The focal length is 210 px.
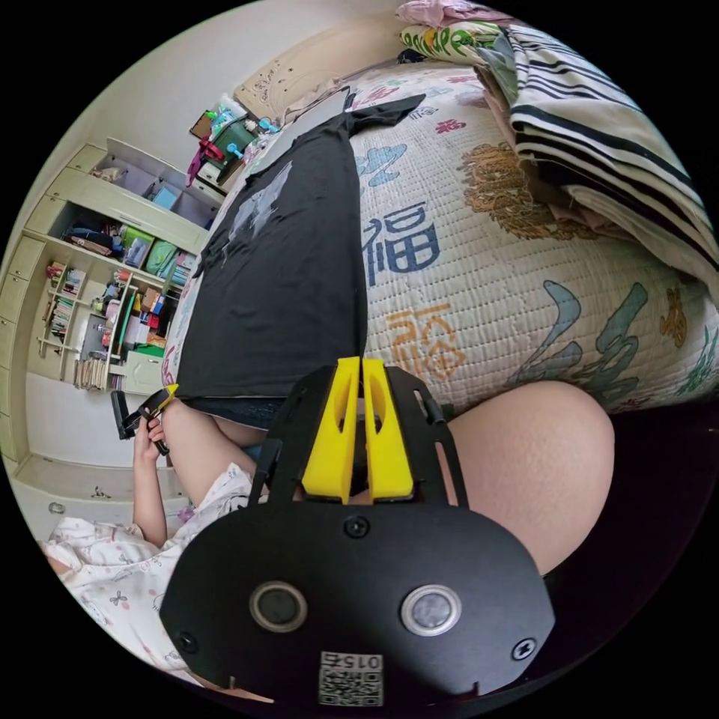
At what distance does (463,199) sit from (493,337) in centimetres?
16.4

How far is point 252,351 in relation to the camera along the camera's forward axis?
0.293m

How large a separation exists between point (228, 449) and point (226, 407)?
0.829 feet

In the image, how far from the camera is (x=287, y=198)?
344 millimetres

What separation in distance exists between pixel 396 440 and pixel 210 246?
2.811 ft

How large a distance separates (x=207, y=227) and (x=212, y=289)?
3138 mm

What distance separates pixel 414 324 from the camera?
20.3 centimetres

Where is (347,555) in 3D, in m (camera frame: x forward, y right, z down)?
(0.039, -0.003, 0.045)

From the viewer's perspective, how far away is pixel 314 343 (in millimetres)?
239

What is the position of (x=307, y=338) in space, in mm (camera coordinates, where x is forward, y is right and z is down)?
(244, -61, -32)

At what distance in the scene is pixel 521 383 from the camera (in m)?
0.183

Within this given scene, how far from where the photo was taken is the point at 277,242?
31.7 cm

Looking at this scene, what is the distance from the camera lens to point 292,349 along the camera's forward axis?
252mm

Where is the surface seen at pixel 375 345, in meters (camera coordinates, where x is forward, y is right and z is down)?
(0.226, 0.017, -0.021)

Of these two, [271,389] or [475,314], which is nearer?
[475,314]

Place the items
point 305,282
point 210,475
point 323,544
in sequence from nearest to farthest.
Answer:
point 323,544 → point 305,282 → point 210,475

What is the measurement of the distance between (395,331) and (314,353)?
0.093 meters

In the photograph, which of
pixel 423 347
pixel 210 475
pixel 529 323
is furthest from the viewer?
pixel 210 475

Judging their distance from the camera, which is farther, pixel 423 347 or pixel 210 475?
pixel 210 475

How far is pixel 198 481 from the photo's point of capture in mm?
394

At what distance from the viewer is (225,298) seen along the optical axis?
0.381 meters

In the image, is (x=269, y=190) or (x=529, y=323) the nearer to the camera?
(x=529, y=323)

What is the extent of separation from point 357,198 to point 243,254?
276mm
